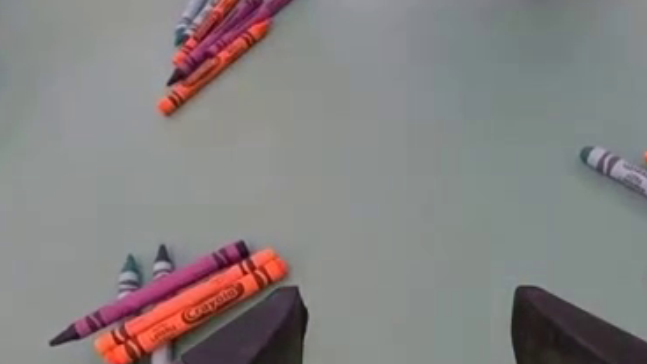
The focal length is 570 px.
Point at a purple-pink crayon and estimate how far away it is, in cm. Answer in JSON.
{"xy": [231, 254], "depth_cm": 26.6}
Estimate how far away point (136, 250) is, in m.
0.296
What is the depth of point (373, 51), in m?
0.336
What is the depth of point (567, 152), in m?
0.257
